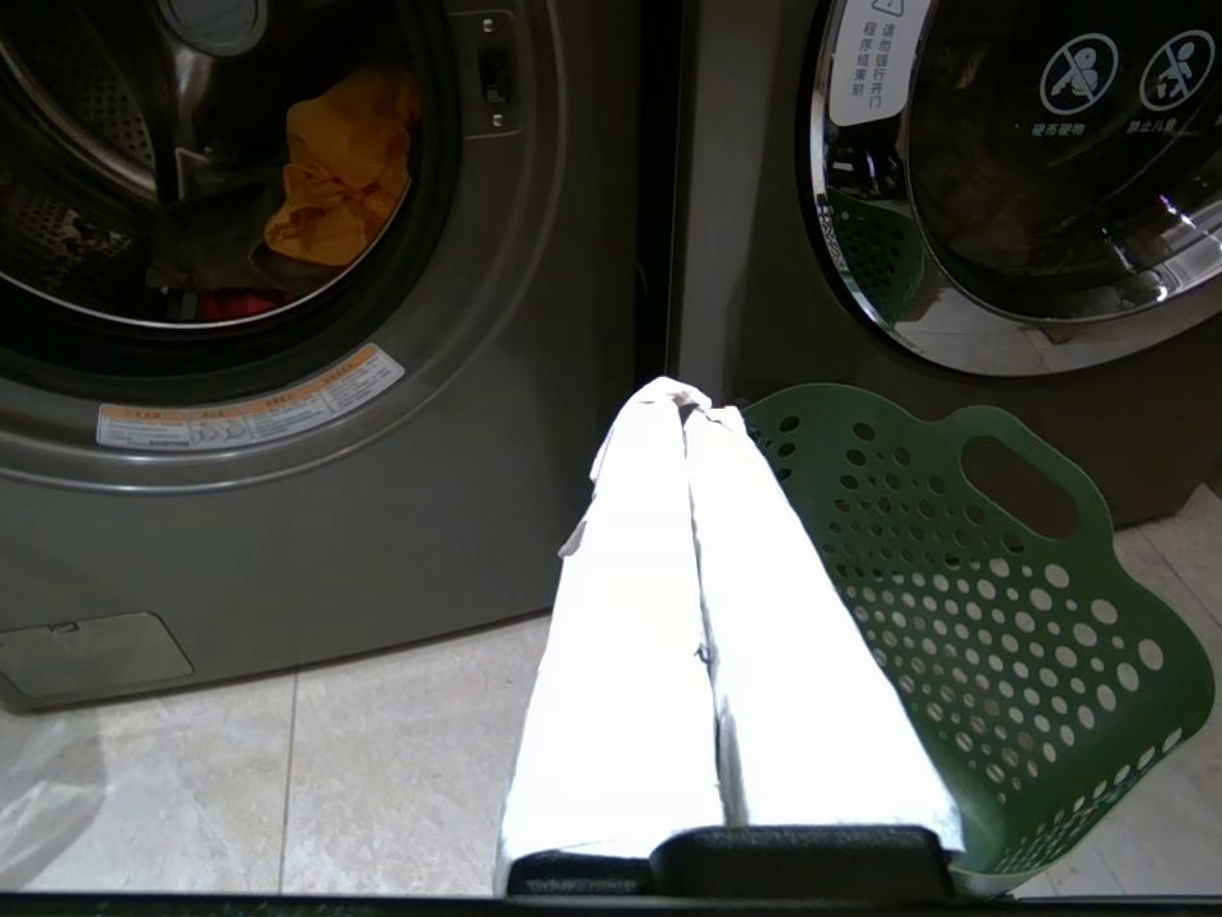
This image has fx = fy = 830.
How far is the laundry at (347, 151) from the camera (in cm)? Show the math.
Physical size ≈ 18.2 cm
Edges: (324, 265), (365, 69)
Size in pixels = √((365 - 324)² + (265 - 69)²) = 200 px
Depth = focal length × physical size / size in pixels = 830 × 18.2 / 200 = 75.5 cm
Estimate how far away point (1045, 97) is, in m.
0.56
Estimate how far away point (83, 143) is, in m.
0.90
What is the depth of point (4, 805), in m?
0.75
